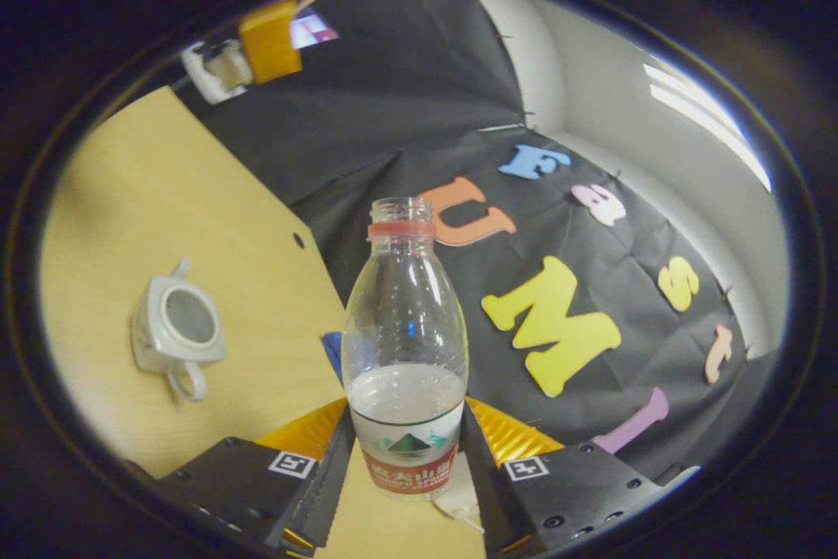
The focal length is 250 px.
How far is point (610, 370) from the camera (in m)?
0.48
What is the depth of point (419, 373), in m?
0.10
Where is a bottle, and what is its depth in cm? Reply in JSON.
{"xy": [405, 362], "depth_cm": 9.7}
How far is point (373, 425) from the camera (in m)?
0.10
